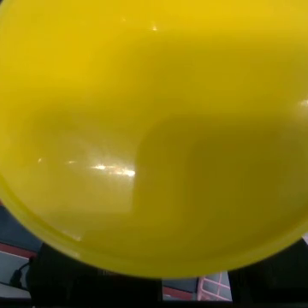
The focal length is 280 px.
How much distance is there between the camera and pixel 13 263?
1.027m

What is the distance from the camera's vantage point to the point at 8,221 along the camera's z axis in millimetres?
1038

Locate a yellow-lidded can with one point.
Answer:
[174, 128]

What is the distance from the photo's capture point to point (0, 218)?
1.041 metres

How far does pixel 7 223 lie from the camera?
1034 millimetres
